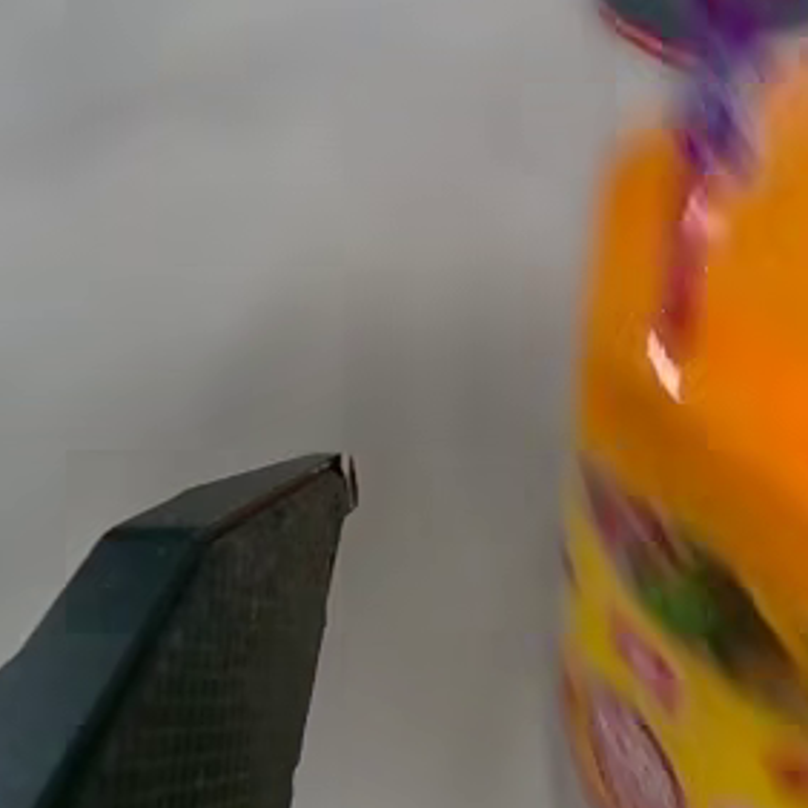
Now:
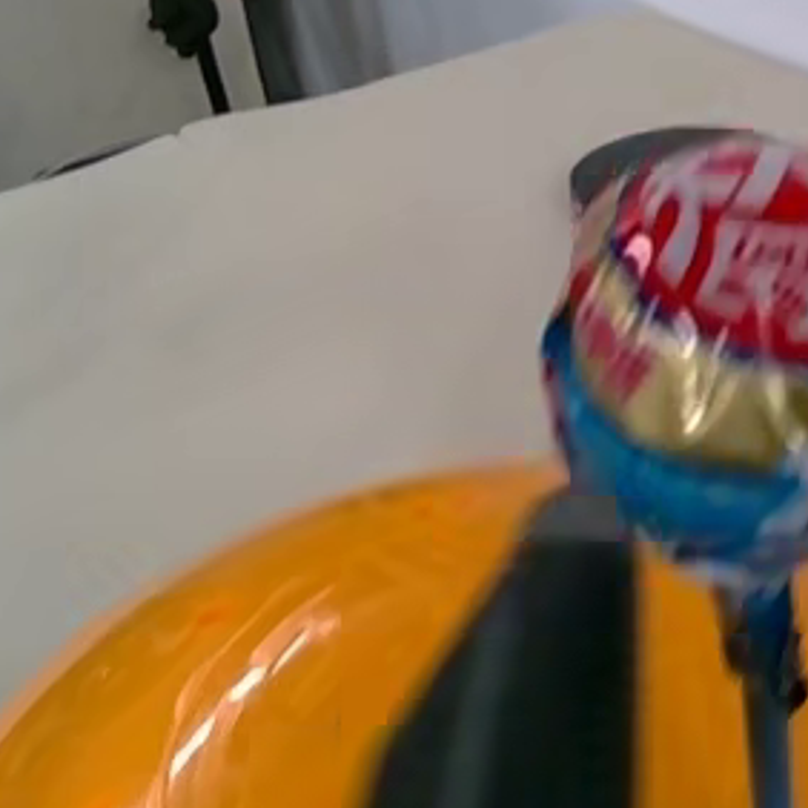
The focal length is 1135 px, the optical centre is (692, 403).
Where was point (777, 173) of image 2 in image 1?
moved
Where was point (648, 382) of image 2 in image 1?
moved
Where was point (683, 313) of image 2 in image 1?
moved
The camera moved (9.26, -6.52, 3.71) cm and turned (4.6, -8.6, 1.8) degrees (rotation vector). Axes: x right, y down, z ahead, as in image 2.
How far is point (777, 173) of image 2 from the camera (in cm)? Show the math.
Same point in image 1: it moved, so can't triangulate
Depth ≈ 8.1 cm
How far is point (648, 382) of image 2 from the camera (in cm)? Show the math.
Same point in image 1: it moved, so can't triangulate
Depth ≈ 7.4 cm
